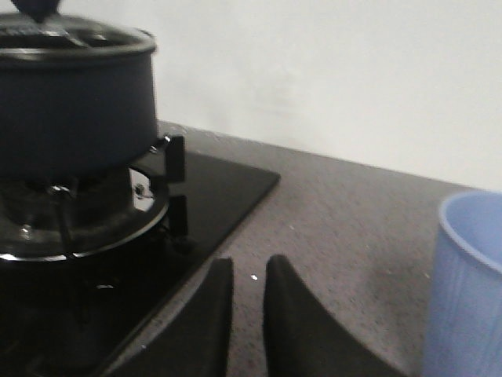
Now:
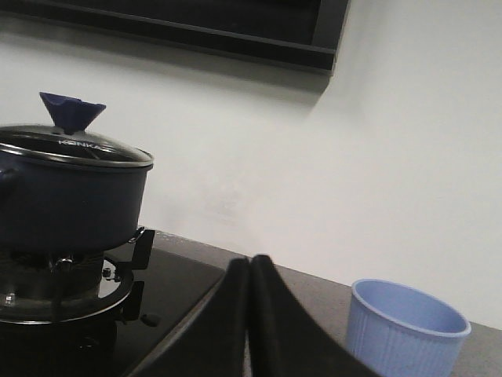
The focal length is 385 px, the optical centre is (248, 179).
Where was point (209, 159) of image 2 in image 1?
[253, 36]
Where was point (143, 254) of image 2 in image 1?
[175, 165]
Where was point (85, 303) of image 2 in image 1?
[109, 230]
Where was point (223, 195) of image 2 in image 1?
[275, 82]
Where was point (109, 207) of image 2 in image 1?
[105, 119]
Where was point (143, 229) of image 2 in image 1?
[169, 136]
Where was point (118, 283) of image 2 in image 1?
[151, 202]
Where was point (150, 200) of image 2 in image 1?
[194, 97]
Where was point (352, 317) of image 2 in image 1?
[440, 256]
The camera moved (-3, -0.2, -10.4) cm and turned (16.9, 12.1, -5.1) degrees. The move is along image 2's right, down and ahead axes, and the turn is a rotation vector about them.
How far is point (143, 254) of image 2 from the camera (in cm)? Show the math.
Same point in image 1: (175, 165)
Lens distortion: small
Corrected for the turn = (175, 165) rotated by (-16.9, -12.1, 5.1) degrees = (78, 273)
Shift in x = 78 - 143 = -65 px
Pixels from centre = 78 - 248 = -170 px
Depth = (focal length * move right - pixels from centre * move ahead) / shift = (385 * (-3) - (-170) * (-10.4)) / (-65) = (-1155 - 1768) / (-65) = -2923 / (-65) = 45.0 cm
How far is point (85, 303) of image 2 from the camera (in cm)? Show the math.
Same point in image 1: (109, 230)
Lens distortion: small
Corrected for the turn = (109, 230) rotated by (-16.9, -12.1, 5.1) degrees = (-22, 348)
Shift in x = -22 - 85 = -107 px
Pixels from centre = -22 - 248 = -270 px
Depth = (focal length * move right - pixels from centre * move ahead) / shift = (385 * (-3) - (-270) * (-10.4)) / (-107) = (-1155 - 2808) / (-107) = -3963 / (-107) = 37.0 cm
